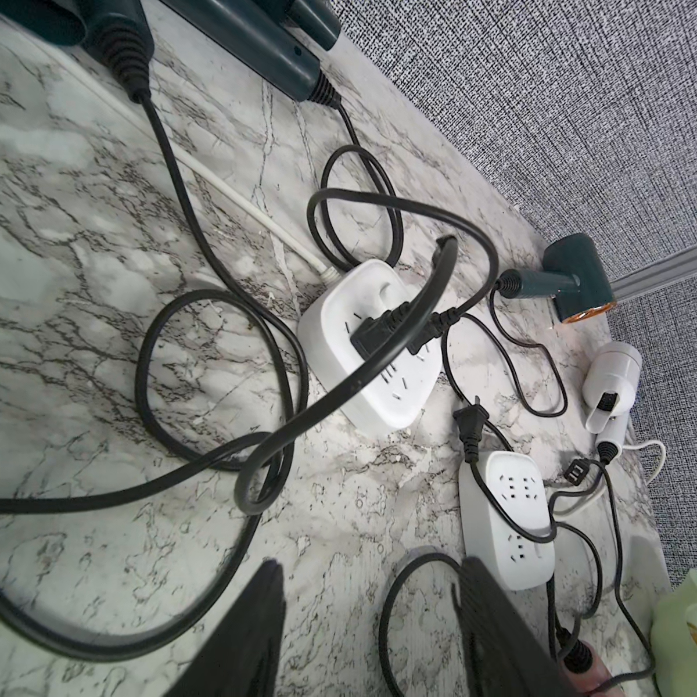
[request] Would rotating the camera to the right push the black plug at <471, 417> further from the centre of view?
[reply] no
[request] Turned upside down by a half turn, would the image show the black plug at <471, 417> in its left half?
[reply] yes
